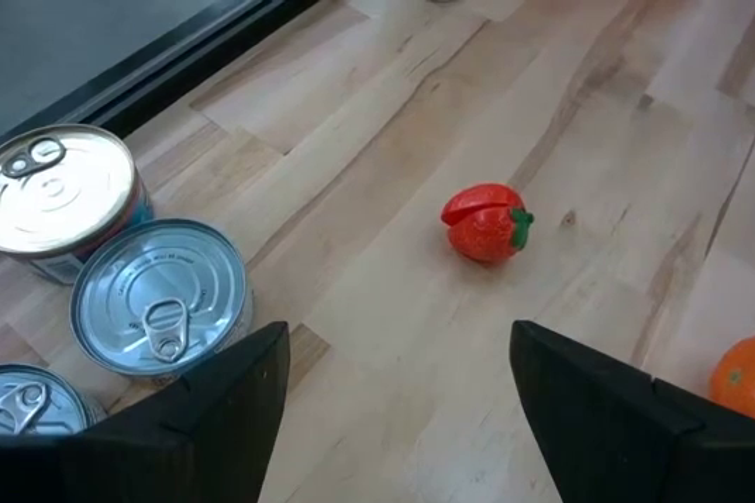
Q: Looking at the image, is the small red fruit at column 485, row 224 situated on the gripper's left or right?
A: right
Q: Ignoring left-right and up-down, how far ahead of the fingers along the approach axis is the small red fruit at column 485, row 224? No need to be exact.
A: 6 in
